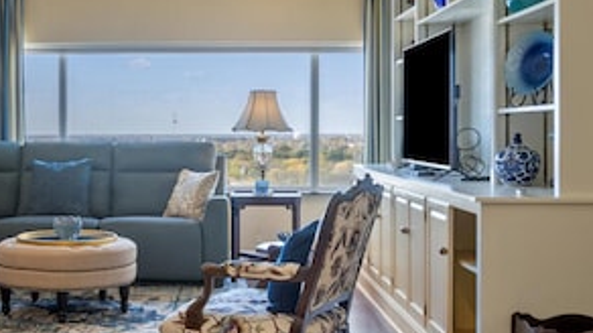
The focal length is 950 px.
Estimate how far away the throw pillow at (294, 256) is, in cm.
389.1
